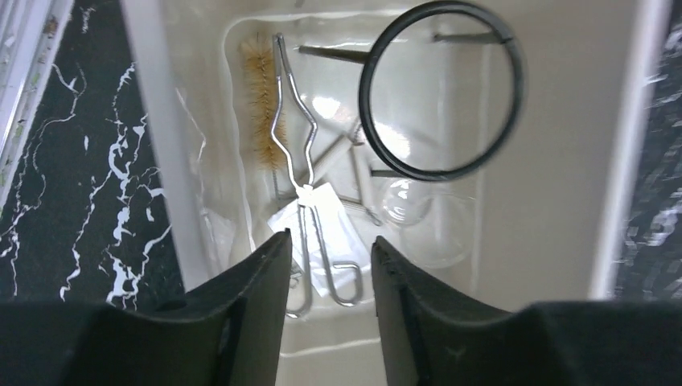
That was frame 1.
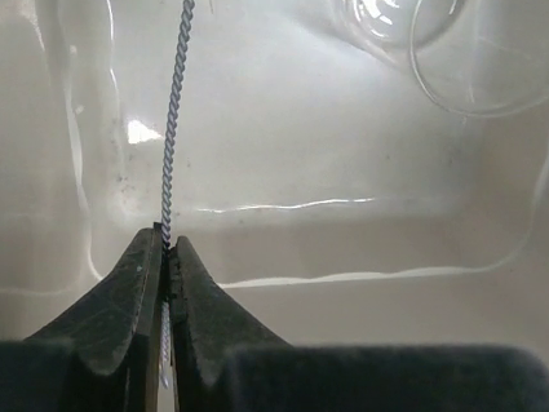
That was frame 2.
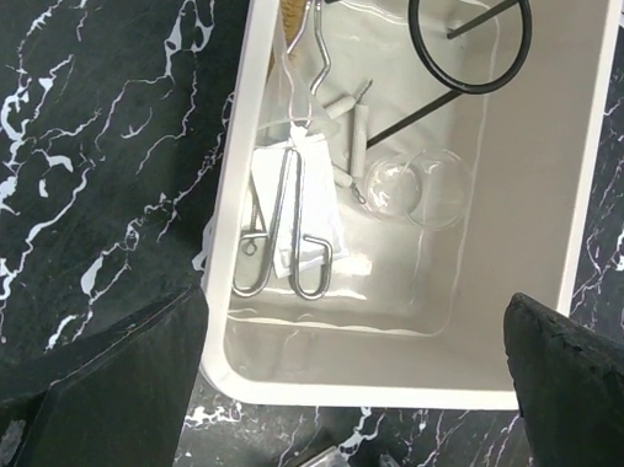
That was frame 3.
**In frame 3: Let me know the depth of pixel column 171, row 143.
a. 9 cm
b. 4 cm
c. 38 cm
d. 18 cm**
c

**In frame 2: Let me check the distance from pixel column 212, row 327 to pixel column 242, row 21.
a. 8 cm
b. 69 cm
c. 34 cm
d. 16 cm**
d

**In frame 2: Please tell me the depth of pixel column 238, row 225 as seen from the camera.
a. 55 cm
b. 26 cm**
b

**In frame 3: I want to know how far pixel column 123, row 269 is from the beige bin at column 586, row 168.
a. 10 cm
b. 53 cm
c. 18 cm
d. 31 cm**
d

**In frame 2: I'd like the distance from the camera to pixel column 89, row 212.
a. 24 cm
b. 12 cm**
a

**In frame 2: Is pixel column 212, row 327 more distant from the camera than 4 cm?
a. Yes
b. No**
a

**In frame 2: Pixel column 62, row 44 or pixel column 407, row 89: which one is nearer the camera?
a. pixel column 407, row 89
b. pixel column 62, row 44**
b

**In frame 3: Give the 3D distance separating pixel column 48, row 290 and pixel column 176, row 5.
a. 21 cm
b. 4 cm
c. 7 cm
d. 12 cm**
a

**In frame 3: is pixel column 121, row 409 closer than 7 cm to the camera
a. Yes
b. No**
b

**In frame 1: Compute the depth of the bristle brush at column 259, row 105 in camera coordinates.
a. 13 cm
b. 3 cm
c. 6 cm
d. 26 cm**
d

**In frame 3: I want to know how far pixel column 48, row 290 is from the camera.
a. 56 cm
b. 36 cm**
b

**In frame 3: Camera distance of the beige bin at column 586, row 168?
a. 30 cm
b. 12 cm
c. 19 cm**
a

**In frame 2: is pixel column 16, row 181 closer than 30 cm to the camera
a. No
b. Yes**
b

